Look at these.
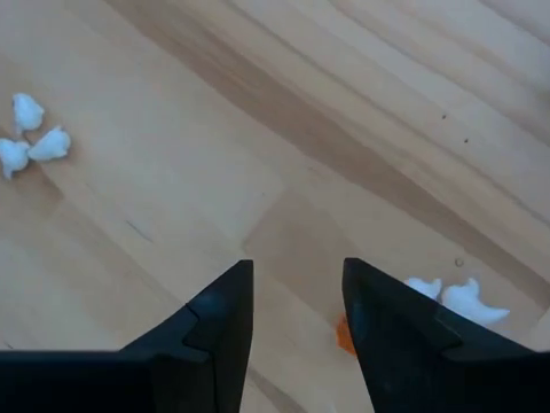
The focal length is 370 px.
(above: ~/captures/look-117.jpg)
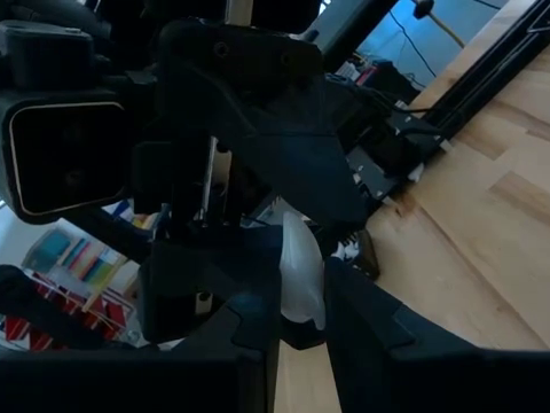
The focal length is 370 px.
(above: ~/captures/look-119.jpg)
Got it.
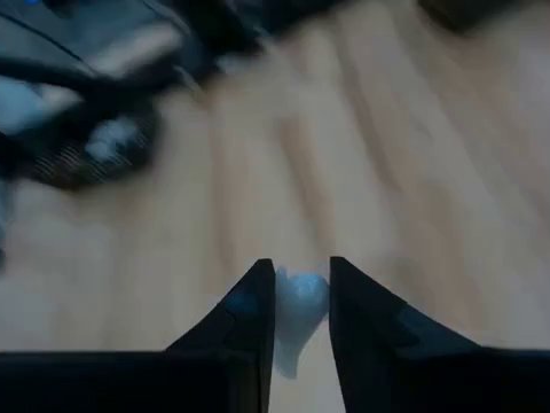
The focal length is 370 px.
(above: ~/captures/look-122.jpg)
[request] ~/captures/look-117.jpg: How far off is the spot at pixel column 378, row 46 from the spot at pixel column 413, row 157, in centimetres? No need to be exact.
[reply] 7
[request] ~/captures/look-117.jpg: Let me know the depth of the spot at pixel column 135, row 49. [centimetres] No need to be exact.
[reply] 24
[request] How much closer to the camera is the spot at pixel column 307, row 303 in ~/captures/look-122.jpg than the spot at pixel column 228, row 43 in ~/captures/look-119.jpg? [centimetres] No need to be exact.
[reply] 3
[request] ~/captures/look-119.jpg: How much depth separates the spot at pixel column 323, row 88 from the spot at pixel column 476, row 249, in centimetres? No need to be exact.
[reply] 24
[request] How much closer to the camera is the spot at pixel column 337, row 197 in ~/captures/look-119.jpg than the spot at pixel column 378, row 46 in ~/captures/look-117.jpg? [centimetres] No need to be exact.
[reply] 13
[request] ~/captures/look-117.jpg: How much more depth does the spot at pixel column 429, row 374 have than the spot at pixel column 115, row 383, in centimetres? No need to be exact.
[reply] 3
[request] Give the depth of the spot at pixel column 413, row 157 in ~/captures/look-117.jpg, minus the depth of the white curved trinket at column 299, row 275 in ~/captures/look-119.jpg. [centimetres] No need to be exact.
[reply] 11
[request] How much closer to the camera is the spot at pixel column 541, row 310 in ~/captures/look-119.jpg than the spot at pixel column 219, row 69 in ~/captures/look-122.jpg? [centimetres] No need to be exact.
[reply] 17
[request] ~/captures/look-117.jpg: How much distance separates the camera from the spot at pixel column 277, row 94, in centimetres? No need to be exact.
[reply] 23
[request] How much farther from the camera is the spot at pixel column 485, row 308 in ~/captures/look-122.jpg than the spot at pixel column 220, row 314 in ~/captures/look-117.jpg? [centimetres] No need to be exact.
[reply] 16
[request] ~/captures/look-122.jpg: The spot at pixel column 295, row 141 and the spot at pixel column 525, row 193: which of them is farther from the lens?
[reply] spot at pixel column 295, row 141
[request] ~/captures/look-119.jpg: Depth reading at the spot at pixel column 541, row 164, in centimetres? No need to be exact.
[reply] 37
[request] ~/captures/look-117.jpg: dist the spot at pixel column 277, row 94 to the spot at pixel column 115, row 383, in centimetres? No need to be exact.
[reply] 21
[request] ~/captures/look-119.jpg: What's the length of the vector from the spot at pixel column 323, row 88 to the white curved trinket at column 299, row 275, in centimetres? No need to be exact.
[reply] 7
